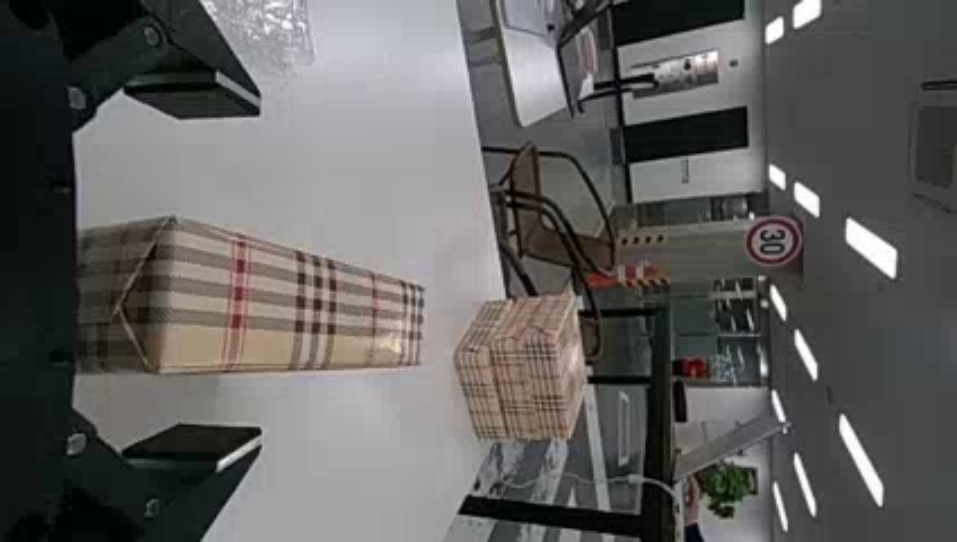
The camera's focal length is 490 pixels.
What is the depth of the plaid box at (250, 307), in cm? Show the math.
Real size ~ 2.9 cm
Edge pixels: (250, 238), (250, 371)
Size in the image = 371 - 238 = 133 px
Distance = focal length * real size / size in the image = 490 * 2.9 / 133 = 10.7 cm
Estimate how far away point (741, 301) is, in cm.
777.2
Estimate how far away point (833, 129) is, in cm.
495.0
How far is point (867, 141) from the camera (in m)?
4.23
